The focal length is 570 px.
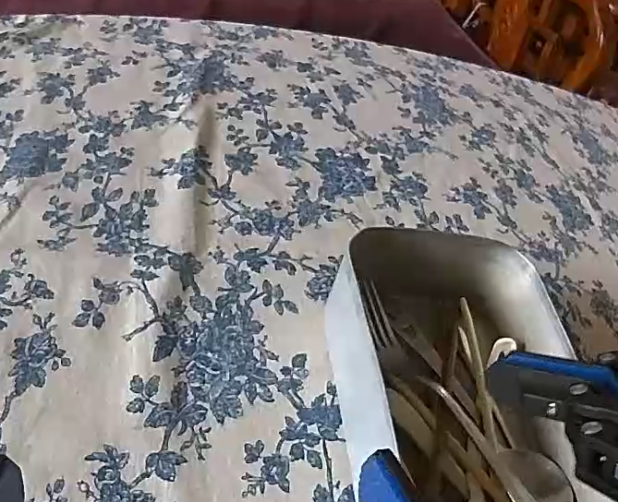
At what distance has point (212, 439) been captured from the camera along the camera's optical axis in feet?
0.824

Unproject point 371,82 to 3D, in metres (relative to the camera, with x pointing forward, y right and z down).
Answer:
(0.572, 0.069, -0.174)

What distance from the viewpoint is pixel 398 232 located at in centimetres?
31.0

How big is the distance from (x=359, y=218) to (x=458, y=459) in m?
0.188

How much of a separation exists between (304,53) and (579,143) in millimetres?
337

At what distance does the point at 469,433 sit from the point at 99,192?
0.888ft

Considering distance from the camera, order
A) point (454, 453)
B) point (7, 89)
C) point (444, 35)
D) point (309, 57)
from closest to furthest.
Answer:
point (454, 453), point (7, 89), point (309, 57), point (444, 35)

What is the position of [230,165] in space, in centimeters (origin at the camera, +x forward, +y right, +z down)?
(40.6, -5.5, -6.2)

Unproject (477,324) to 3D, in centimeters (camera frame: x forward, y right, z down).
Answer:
(33.9, 10.5, 4.3)

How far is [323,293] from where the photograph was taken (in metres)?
0.337

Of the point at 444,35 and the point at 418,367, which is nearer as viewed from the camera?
the point at 418,367

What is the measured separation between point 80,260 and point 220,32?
37.5cm

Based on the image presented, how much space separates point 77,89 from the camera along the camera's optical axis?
1.463 ft

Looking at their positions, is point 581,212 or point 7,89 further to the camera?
point 581,212

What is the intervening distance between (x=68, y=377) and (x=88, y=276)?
6.9cm

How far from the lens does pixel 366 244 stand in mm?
304

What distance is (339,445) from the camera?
26.6cm

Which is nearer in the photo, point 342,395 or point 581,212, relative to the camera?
point 342,395

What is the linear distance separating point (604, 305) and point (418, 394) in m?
0.214

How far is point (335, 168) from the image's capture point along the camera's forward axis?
0.436m

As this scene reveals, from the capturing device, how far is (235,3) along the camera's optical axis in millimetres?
968

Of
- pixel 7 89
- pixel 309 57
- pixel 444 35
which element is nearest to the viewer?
pixel 7 89

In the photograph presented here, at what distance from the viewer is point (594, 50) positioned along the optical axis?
79.4 cm
